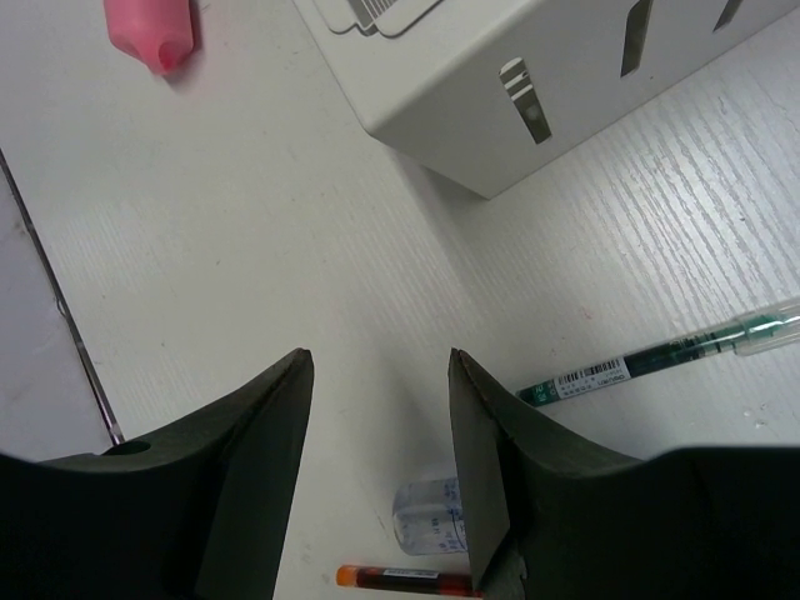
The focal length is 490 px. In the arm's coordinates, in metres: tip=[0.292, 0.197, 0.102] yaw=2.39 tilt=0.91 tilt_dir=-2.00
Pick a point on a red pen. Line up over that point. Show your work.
Red pen: pixel (370, 578)
Where the gripper would land: (458, 334)
Offset right in the picture ~ -0.046 m
Offset up in the picture ~ -0.131 m
Picture right, in the arm's axes = (cos(yaw), sin(yaw)) = (cos(2.39), sin(2.39)) = (-0.731, 0.683)
Picture up, in the arm's axes = (-sin(yaw), cos(yaw)) = (-0.683, -0.731)
Move = offset right * picture right + offset up * picture up = -0.046 * (-0.731, 0.683) + (-0.131) * (-0.683, -0.731) = (0.123, 0.064) m
Goal = tip + move = (0.292, 0.197) + (0.123, 0.064) = (0.415, 0.261) m
Length of the move = sqrt(0.123**2 + 0.064**2) = 0.139 m
Lined up before moving (within 0.02 m)? 0.139 >= 0.02, so no
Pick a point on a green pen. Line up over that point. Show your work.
Green pen: pixel (770, 328)
Where the gripper would land: (458, 334)
Offset right in the picture ~ 0.123 m
Offset up in the picture ~ 0.008 m
Picture right, in the arm's axes = (cos(yaw), sin(yaw)) = (cos(2.39), sin(2.39)) = (-0.731, 0.683)
Picture up, in the arm's axes = (-sin(yaw), cos(yaw)) = (-0.683, -0.731)
Move = offset right * picture right + offset up * picture up = 0.123 * (-0.731, 0.683) + 0.008 * (-0.683, -0.731) = (-0.095, 0.078) m
Goal = tip + move = (0.292, 0.197) + (-0.095, 0.078) = (0.197, 0.275) m
Length of the move = sqrt((-0.095)**2 + 0.078**2) = 0.123 m
Lined up before moving (within 0.02 m)? 0.123 >= 0.02, so no
